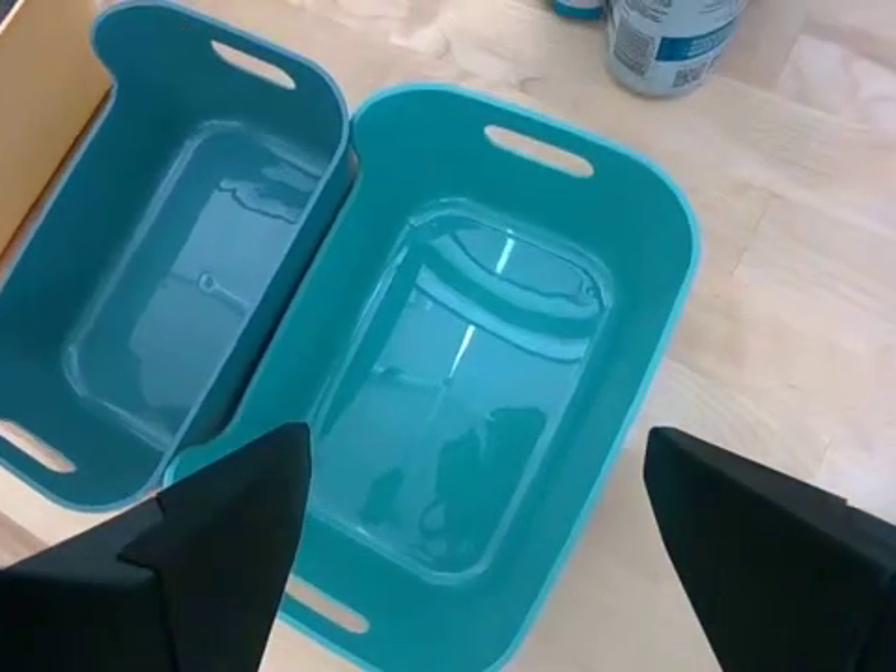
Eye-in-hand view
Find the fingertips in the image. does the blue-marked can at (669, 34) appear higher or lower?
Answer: In the image, the blue-marked can at (669, 34) appears higher than the fingertips.
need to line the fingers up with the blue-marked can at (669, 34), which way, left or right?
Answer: Right!
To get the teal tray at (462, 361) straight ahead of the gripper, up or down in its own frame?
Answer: In the gripper frame, the vertical direction toward the teal tray at (462, 361) is down.
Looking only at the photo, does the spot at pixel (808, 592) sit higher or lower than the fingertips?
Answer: The spot at pixel (808, 592) is lower in the photo.
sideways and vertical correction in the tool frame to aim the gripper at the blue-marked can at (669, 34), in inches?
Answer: Move the gripper 3.7 inches right and 3.5 inches up.
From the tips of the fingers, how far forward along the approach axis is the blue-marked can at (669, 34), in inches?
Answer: Still 7.4 inches.
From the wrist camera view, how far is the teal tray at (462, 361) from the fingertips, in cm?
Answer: Something like 18.5 centimetres.
